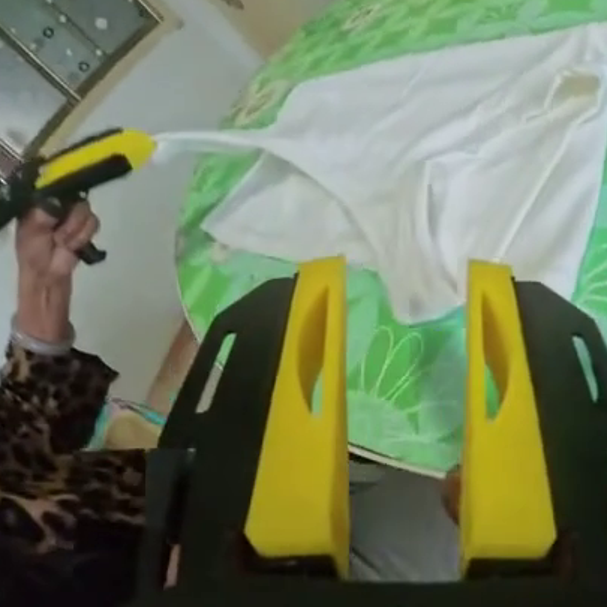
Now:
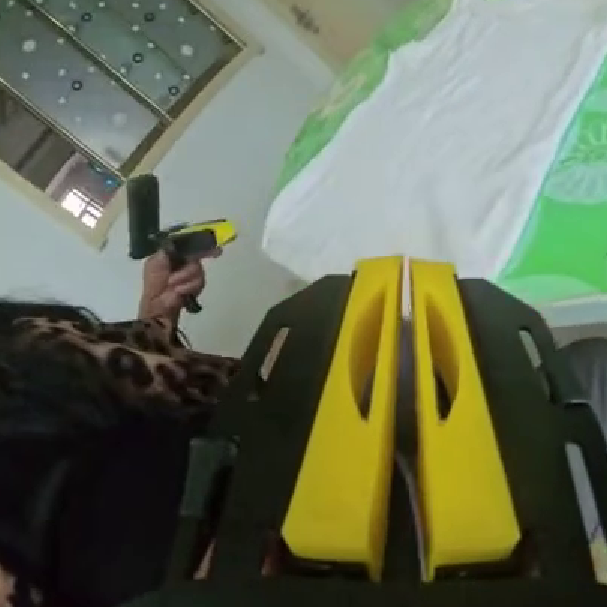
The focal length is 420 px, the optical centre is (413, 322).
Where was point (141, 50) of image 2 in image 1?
[53, 23]
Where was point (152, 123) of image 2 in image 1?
[58, 102]
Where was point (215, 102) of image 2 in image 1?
[126, 81]
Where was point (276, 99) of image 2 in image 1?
[191, 79]
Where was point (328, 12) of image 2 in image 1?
out of view
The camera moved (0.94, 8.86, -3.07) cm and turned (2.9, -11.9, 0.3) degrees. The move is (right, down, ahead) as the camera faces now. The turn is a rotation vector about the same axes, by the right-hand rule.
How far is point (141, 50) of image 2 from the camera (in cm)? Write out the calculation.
Same point in image 1: (53, 23)
Lens distortion: too large to triangulate
Estimated depth ≈ 165.9 cm
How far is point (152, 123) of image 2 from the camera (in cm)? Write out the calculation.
Same point in image 1: (58, 102)
Lens distortion: too large to triangulate
Estimated depth ≈ 177.3 cm
